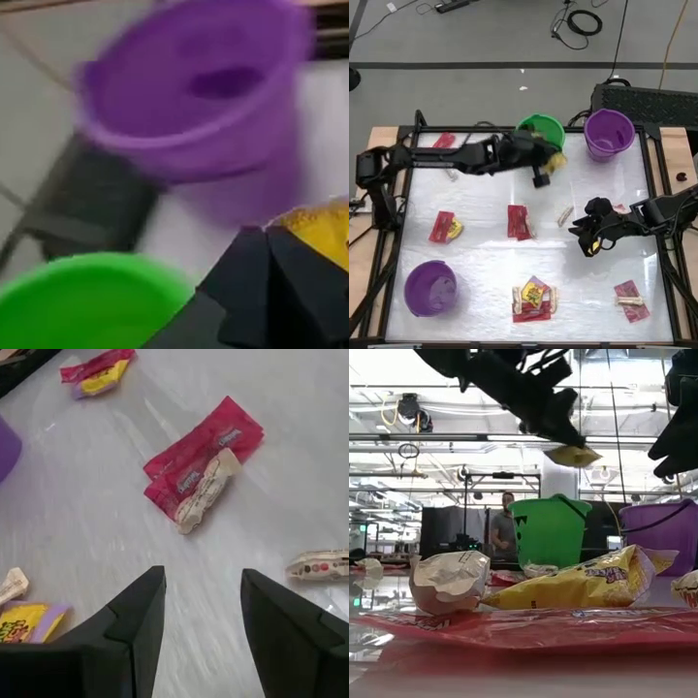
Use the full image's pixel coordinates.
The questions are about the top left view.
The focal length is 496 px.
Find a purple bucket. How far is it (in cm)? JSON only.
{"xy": [195, 96], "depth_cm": 43.2}
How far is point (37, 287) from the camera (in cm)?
24.9
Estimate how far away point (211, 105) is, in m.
0.437
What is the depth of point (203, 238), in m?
0.396
